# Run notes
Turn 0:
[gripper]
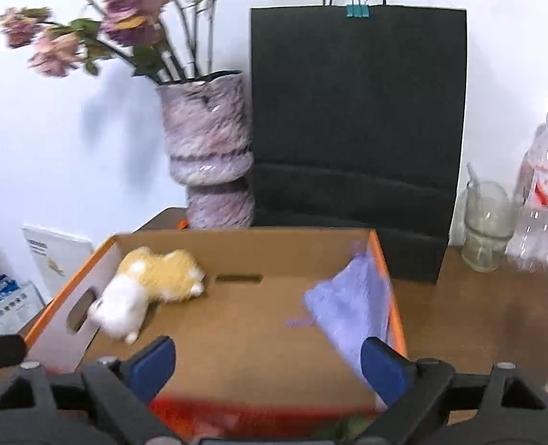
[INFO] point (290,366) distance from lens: 31.4 cm
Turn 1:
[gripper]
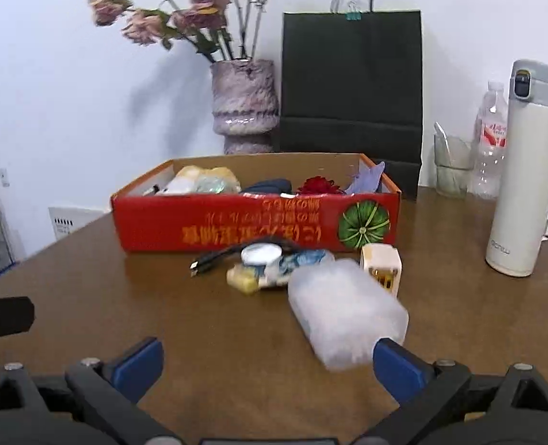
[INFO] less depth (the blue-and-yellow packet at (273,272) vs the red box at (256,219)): the blue-and-yellow packet
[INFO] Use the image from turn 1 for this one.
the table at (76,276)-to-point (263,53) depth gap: 33.6 cm
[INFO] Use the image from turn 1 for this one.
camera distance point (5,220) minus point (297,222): 101.7 cm
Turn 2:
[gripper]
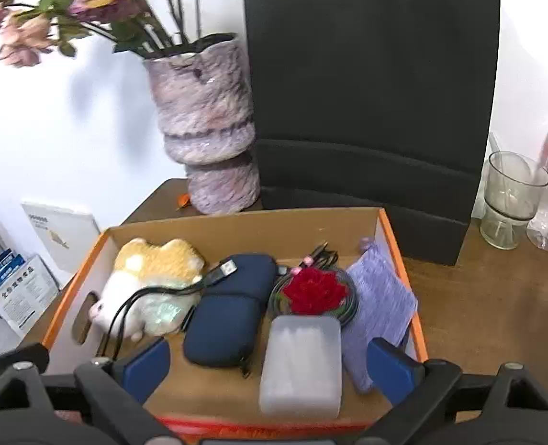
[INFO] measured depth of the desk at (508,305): 32.6 cm
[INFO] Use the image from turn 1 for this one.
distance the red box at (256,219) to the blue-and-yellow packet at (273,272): 7.5 cm
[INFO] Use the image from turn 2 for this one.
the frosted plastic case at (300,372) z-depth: 26.2 cm
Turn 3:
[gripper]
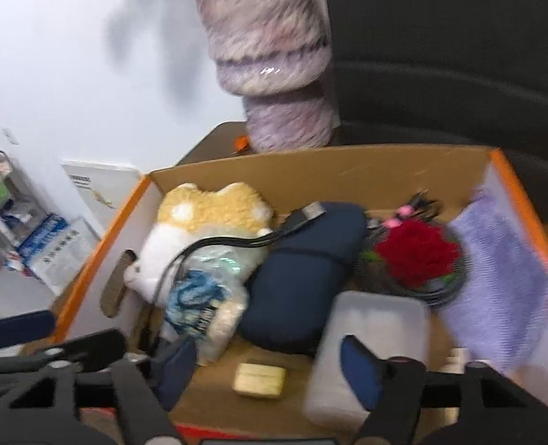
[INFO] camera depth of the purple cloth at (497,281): 21.7 cm
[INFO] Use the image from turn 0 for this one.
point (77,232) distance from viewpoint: 89.4 cm
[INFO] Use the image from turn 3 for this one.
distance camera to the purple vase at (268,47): 31.3 cm
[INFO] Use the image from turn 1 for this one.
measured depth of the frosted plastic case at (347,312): 22.2 cm
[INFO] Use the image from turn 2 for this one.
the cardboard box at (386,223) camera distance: 34.3 cm
